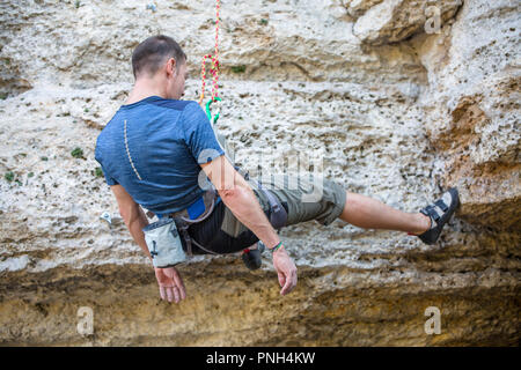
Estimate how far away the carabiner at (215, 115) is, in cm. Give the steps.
Endpoints: (214, 96), (212, 123)
Physical size ~ 16.4 cm
Size in pixels = sqrt((214 - 212)**2 + (123 - 96)**2) = 27 px
Focal length ~ 460 px
Depth = focal length * physical size / size in pixels = 460 * 16.4 / 27 = 279.4 cm
